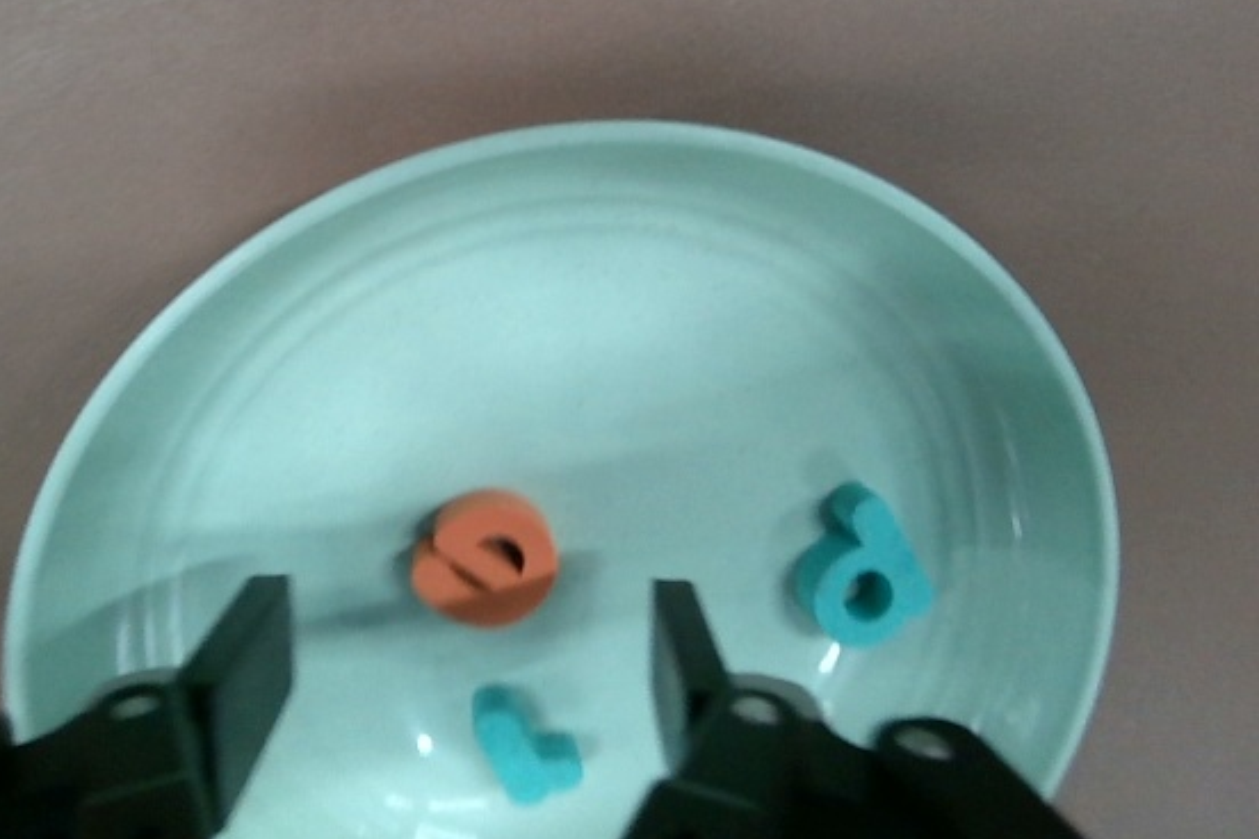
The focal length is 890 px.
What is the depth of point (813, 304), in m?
0.166
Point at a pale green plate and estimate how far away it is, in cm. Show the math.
Location: (256, 368)
Opposite edges: (44, 483), (1111, 483)
Size in pixels = 1111 - 44 = 1067 px
True size ~ 18.3 cm
Depth = focal length * true size / size in pixels = 890 * 18.3 / 1067 = 15.3 cm
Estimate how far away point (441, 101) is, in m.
0.155
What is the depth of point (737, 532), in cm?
18.0
